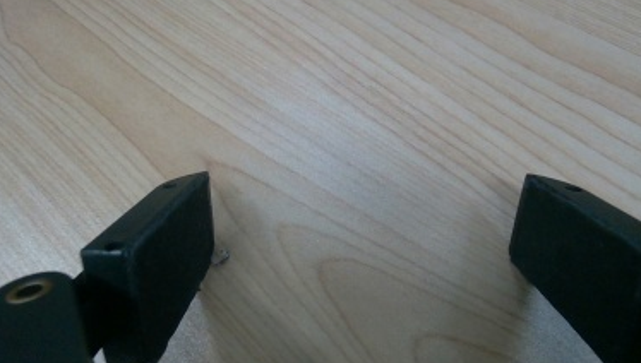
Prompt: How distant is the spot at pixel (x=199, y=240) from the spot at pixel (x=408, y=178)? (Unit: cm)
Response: 6.1 cm.

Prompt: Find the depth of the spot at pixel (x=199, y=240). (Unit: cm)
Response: 8.3 cm.

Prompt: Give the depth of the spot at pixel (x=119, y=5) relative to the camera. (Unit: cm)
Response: 14.8 cm.

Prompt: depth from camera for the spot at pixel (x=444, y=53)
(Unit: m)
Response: 0.134 m.

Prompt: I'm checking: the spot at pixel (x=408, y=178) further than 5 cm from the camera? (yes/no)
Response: Yes.

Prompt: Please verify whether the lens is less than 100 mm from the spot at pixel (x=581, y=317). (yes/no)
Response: Yes.

